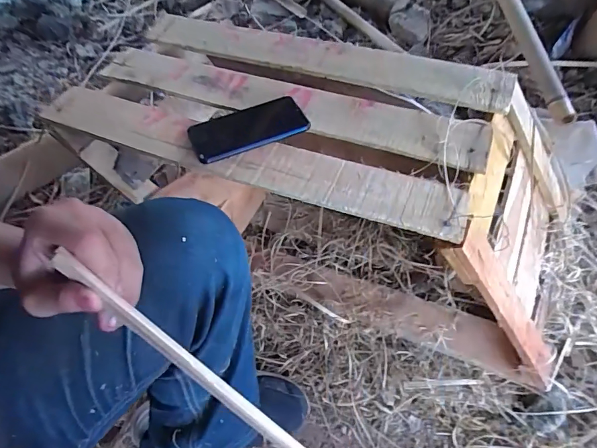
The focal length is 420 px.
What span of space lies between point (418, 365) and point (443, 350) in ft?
0.18

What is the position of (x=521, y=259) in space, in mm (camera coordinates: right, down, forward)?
(333, 54, 621)

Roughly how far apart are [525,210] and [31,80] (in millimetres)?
1279

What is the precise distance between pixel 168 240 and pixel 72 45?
1248 mm

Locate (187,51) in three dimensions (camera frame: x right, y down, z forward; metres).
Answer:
(-0.190, -0.294, 0.710)

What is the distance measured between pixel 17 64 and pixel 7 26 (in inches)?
8.43

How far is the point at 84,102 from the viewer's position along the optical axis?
0.62m

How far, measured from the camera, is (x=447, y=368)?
0.68m

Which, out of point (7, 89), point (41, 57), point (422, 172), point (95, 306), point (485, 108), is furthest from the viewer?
point (41, 57)

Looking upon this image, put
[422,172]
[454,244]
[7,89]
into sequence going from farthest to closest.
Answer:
1. [7,89]
2. [422,172]
3. [454,244]

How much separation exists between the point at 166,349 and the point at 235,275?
10.5cm

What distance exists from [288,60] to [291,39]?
0.165 feet

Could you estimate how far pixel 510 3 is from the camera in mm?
1029

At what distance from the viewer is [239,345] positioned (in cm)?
43.7

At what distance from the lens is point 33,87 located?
1.14m

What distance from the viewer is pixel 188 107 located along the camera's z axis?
0.74 metres

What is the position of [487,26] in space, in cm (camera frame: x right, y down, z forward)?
(54.9, -57.4, 120.8)

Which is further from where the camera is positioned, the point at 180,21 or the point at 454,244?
the point at 180,21

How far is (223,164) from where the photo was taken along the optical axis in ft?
1.76

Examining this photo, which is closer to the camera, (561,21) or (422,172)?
(422,172)

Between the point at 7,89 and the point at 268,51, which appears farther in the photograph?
the point at 7,89

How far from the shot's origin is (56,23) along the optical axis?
1.33m

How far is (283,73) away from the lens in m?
0.65
